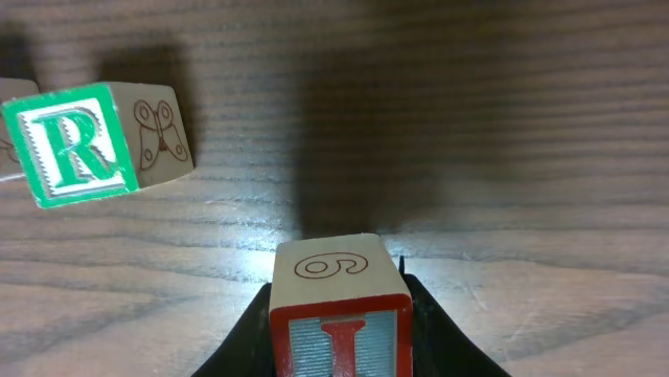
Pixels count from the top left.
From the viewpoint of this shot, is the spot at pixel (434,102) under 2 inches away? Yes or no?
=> no
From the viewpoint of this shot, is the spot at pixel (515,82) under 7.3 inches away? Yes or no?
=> yes
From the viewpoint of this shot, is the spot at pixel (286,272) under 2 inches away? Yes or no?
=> no
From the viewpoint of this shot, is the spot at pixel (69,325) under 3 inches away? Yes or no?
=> no
